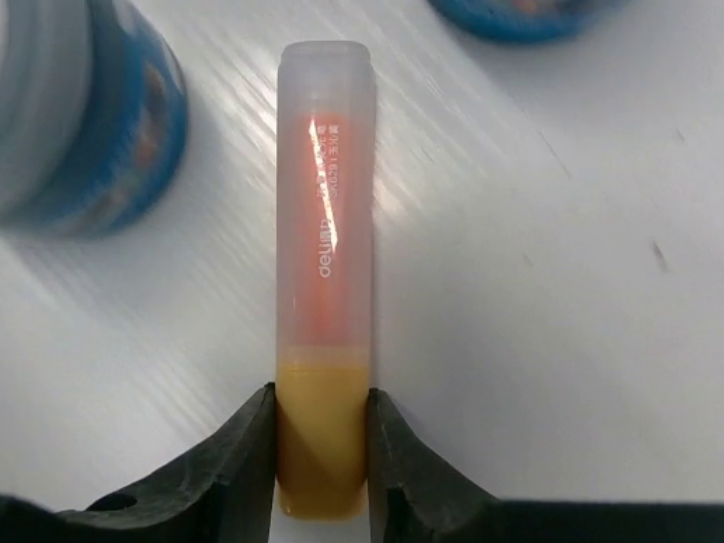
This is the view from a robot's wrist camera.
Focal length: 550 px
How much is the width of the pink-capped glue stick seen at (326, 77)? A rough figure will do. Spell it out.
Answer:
twenty-three millimetres
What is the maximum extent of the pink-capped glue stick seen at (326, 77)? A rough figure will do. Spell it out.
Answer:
one hundred nineteen millimetres
